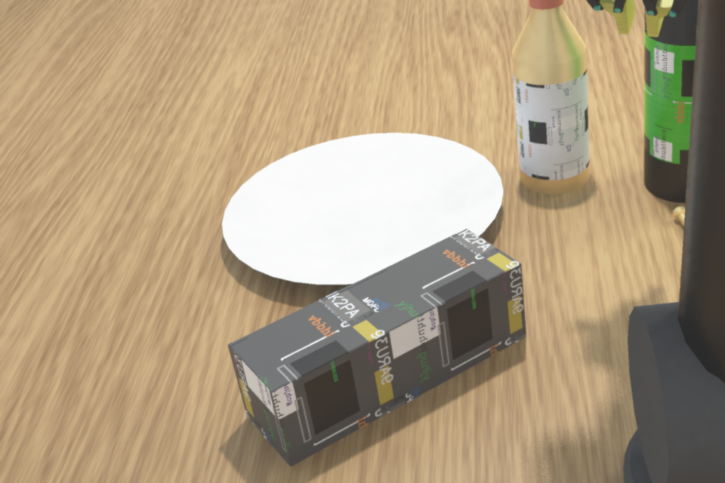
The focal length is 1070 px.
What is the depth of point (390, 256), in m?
0.93
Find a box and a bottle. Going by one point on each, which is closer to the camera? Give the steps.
Box: at (378, 343), depth ≈ 73.8 cm
Bottle: at (551, 101), depth ≈ 93.6 cm
Compare the depths: 73.8 < 93.6
Answer: box
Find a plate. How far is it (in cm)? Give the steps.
Location: (359, 206)
Edges: (233, 251), (484, 157)
Span in the image = √((484 − 233)² + (251 − 157)²) = 268 px
Real span ≈ 25.8 cm
Distance from the camera = focal length × real span / span in the image = 1070 × 25.8 / 268 = 103.0 cm
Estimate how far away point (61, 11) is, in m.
1.61
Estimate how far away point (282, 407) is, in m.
0.71
